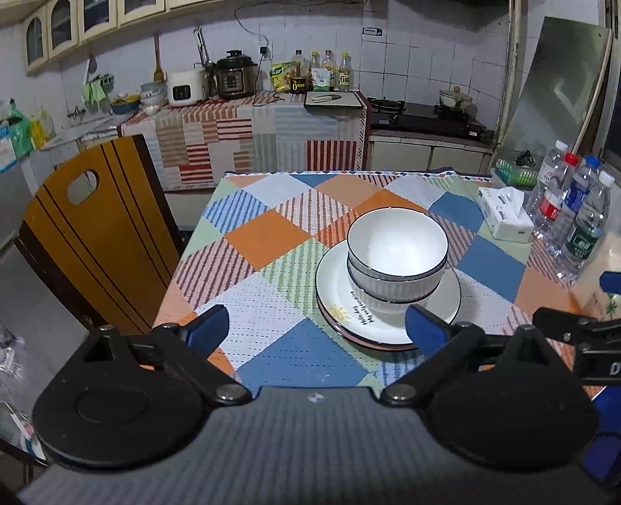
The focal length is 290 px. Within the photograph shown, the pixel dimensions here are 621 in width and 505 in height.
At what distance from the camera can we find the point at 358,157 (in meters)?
1.455

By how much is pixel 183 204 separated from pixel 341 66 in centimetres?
126.3

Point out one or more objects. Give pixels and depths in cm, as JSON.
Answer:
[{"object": "wooden chair", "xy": [97, 241], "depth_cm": 48.3}]

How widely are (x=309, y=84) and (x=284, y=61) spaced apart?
0.733 feet

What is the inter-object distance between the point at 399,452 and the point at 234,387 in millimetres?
40

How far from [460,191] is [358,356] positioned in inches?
20.78

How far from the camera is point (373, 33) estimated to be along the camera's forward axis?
1376mm

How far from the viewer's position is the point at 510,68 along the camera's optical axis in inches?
36.83

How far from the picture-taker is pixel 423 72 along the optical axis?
4.963 ft

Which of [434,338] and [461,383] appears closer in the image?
[461,383]

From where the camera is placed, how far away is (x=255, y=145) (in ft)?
4.628

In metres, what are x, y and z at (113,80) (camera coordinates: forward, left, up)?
(1.448, 1.417, 1.133)

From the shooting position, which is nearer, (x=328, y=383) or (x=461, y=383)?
(x=461, y=383)

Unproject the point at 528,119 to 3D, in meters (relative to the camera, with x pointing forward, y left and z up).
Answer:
(1.368, -1.378, 0.782)

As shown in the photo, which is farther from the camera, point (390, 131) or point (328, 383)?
point (390, 131)

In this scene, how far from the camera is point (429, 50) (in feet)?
4.638

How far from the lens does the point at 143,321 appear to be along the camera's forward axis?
60.3cm

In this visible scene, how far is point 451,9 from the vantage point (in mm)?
1209
